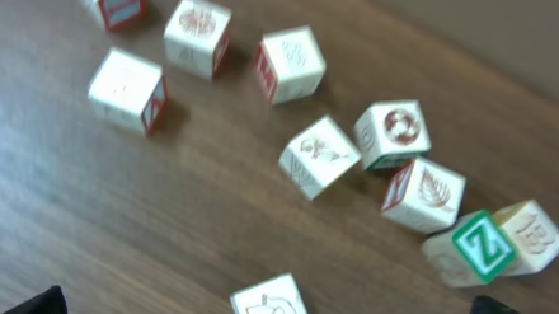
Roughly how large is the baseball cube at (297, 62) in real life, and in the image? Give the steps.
Physical size ≈ 4.3 cm
Edges: (255, 73), (322, 56)
Size in the image = √((322 - 255)² + (73 - 56)²) = 69 px
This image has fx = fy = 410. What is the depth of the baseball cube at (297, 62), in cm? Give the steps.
Distance from the camera = focal length · physical size / size in the image = 410 · 4.3 / 69 = 25.6 cm
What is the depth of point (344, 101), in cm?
27.5
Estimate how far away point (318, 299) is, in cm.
22.9
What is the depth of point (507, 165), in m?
0.279
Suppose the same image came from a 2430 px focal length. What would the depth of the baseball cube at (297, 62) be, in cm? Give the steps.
Distance from the camera = focal length · physical size / size in the image = 2430 · 4.3 / 69 = 151.4 cm
